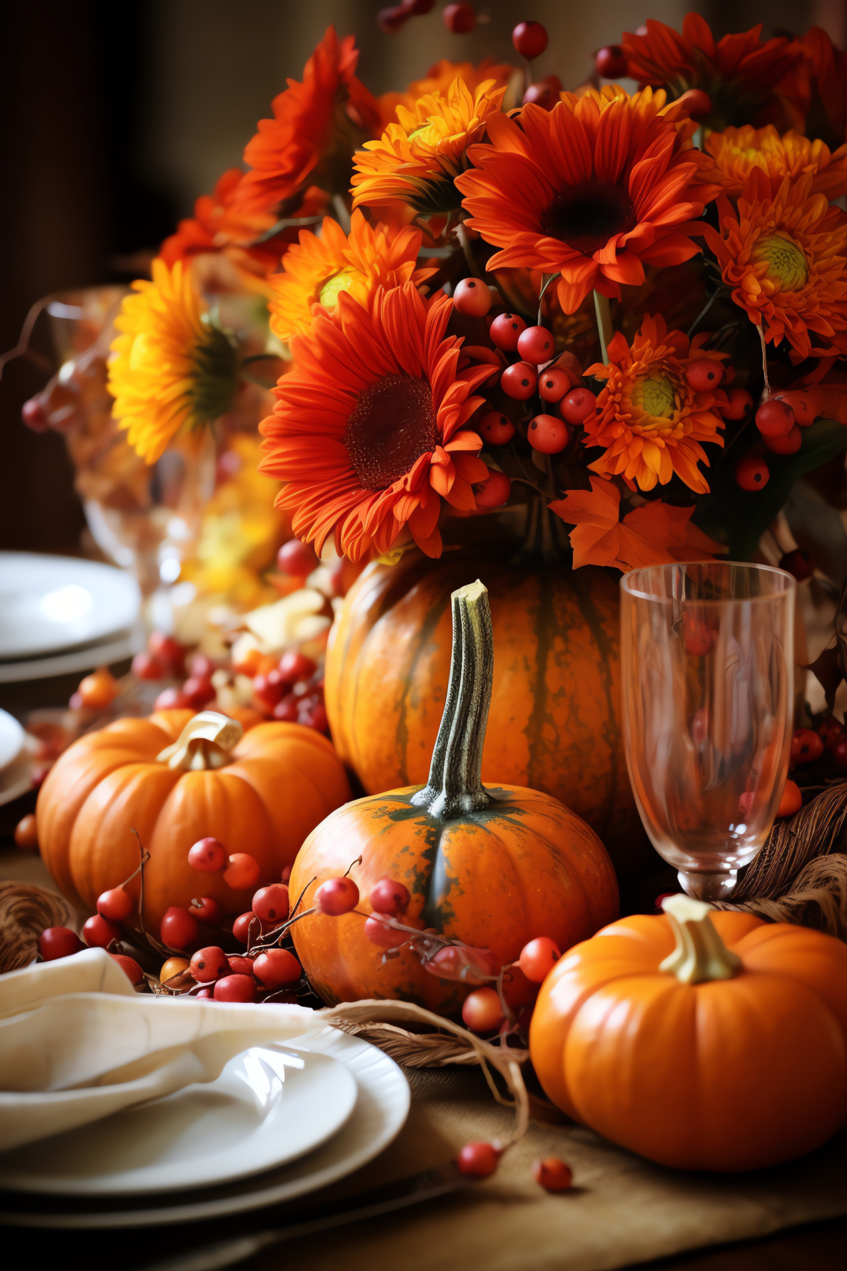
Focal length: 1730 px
* **real distance the clear wine glass located at x=707, y=712 to the yellow chrysanthemum located at x=169, y=361 (m):** 0.36
* **direct distance the orange chrysanthemum located at x=375, y=425–the large orange pumpkin located at x=451, y=853 (m):** 0.20
* **spatial distance the spot at pixel x=451, y=856 to the pumpkin stem located at x=462, y=713 (m):** 0.06
* **camera-to-large orange pumpkin located at x=451, y=853 distance (m):** 0.71
* **far object the clear wine glass located at x=707, y=712 vs the orange chrysanthemum located at x=375, y=425:** orange chrysanthemum
* **more distant of the pumpkin stem located at x=462, y=713 / the yellow chrysanthemum located at x=169, y=361:** yellow chrysanthemum
